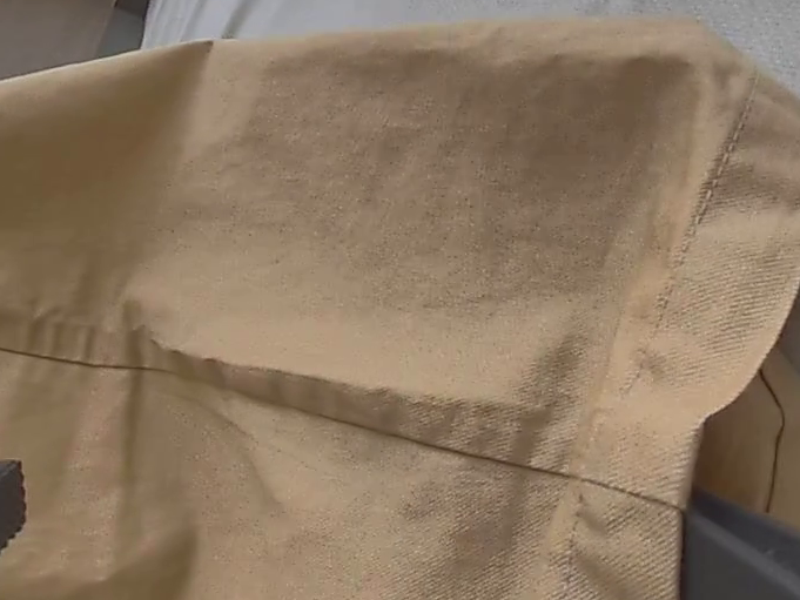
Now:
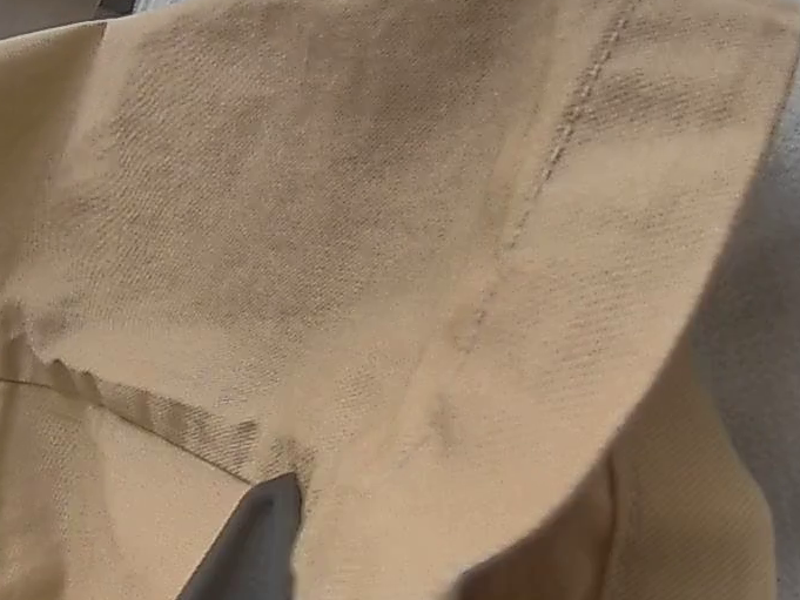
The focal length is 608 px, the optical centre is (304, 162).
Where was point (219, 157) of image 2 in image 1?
[366, 175]
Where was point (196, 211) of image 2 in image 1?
[345, 219]
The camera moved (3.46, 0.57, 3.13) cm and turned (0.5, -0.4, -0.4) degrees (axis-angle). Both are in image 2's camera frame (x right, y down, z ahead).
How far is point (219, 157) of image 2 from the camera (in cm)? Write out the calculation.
In image 1: (366, 175)
Lens distortion: small
Without the rotation = (366, 175) rotated by (-0.5, 0.4, 0.4) degrees = (370, 181)
Disparity in x = 370 - 219 = 151 px
Pixels from centre = 370 - 304 = 66 px
Depth = (focal length * move right - pixels from centre * move ahead) / disparity = (608 * 3.46 - 66 * 3.13) / 151 = (2103.68 - 206.58) / 151 = 1897.1 / 151 = 12.6 cm
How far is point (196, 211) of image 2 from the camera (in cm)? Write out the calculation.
In image 1: (345, 219)
Lens distortion: small
Without the rotation = (345, 219) rotated by (-0.5, 0.4, 0.4) degrees = (349, 225)
Disparity in x = 349 - 196 = 153 px
Pixels from centre = 349 - 304 = 45 px
Depth = (focal length * move right - pixels from centre * move ahead) / disparity = (608 * 3.46 - 45 * 3.13) / 153 = (2103.68 - 140.85) / 153 = 1962.83 / 153 = 12.8 cm
